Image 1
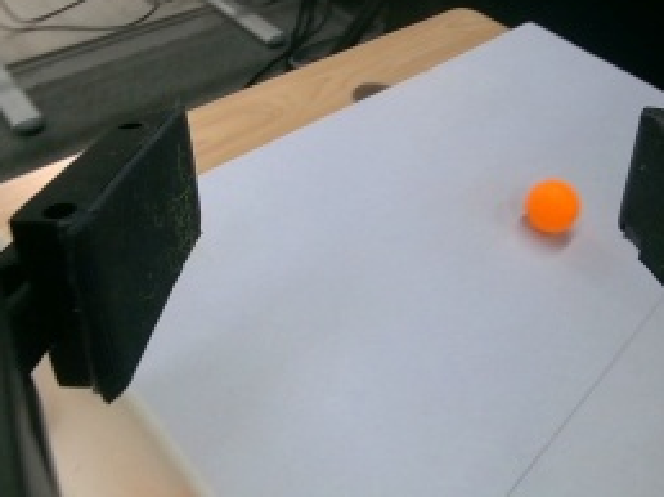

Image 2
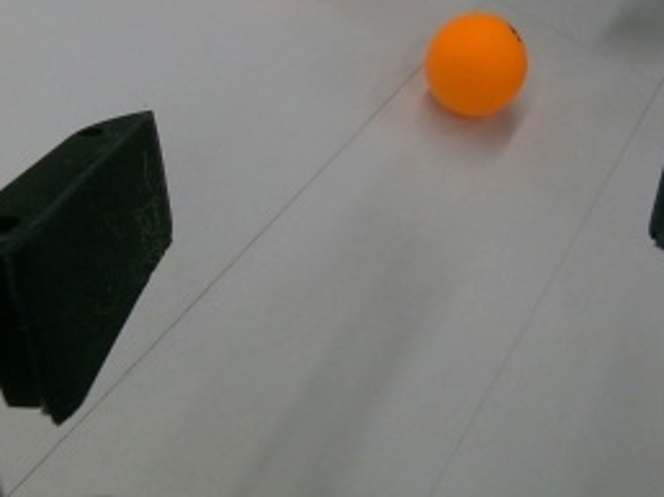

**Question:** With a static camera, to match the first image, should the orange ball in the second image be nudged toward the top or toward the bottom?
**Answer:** Toward the bottom

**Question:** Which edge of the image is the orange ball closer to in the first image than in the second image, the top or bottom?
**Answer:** Bottom

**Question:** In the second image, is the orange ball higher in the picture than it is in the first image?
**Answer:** Yes

